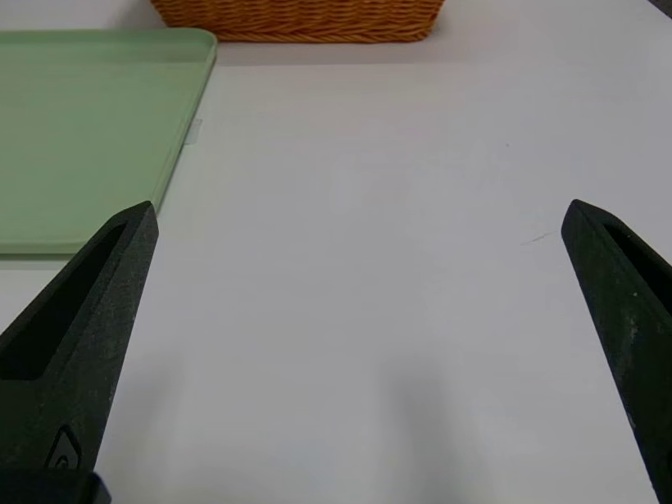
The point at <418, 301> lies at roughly 24.2 centimeters from the camera.
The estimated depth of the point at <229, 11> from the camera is 42.2 centimeters.
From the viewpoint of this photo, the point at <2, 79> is 39.7 centimeters away.
